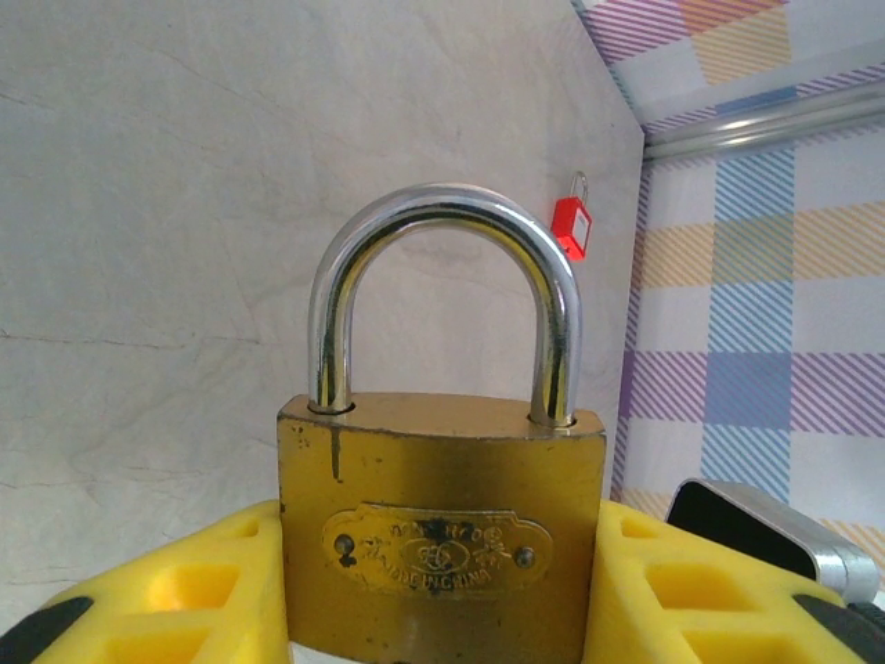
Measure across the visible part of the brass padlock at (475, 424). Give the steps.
Physical size ~ 4.7 cm
Opposite edges: (278, 424), (600, 424)
Size in pixels = 600 - 278 = 322 px
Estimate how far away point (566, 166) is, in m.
0.52
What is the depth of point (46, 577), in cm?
18.8
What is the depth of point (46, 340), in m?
0.19
